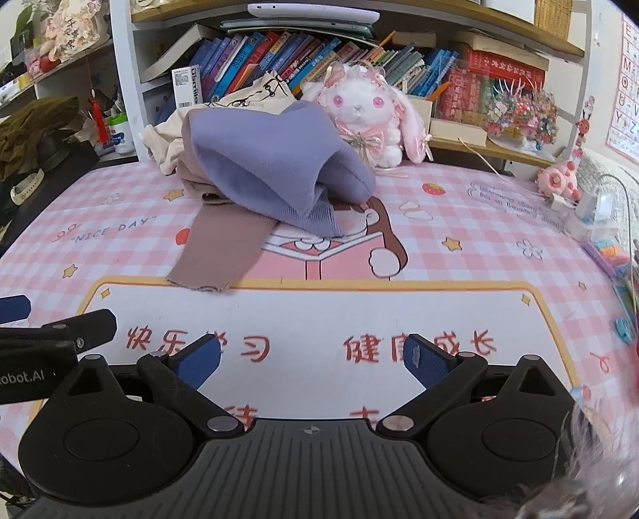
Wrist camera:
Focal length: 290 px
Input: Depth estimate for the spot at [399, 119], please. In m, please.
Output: About 0.423m
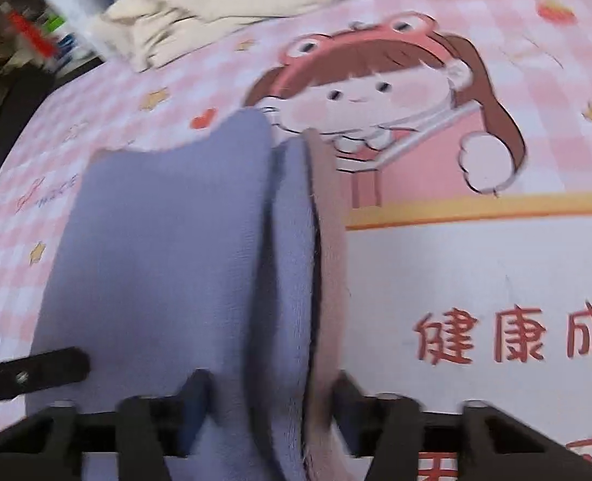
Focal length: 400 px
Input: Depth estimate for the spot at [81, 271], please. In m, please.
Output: About 0.191m
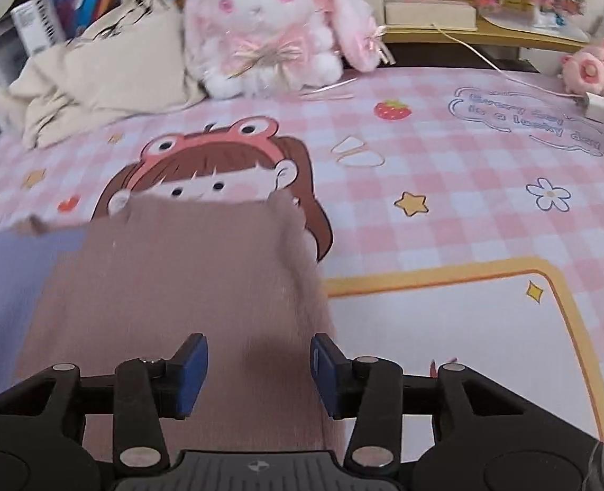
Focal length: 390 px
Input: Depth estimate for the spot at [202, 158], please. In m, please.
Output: About 0.355m
